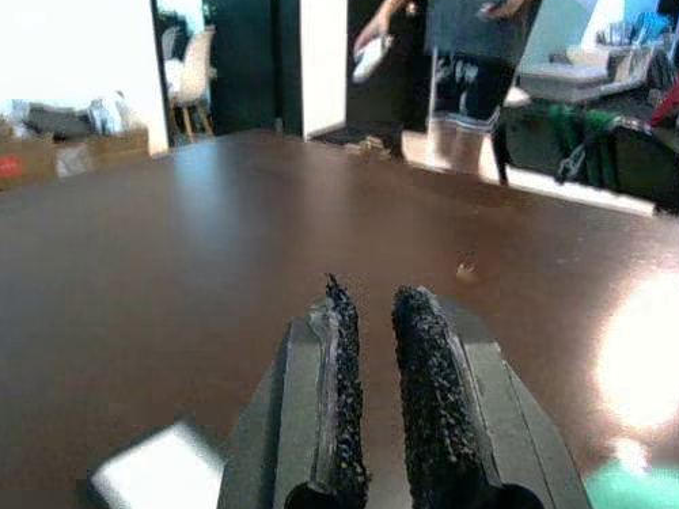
Point 598,429 vs point 262,474: is the first one farther from the camera? -> yes
Quick sanity check: point 329,494 more than 43mm out from the camera? -> yes
Estimate the distance from the camera to point 42,281. [millimeters] -> Point 42,281 sits about 483mm away.
how far past point 462,387 is point 296,167, depth-wise
[millimeters] -> I'd say 732mm.
what's the real distance point 42,281 to point 342,441
[millimeters] -> About 486mm, straight-line.
please estimate depth for point 342,441
[millimeters] -> Point 342,441 sits about 73mm away.
Compute the norm of the vector from point 329,494 to point 598,429. [millimeters] -> Somewhere around 298mm.
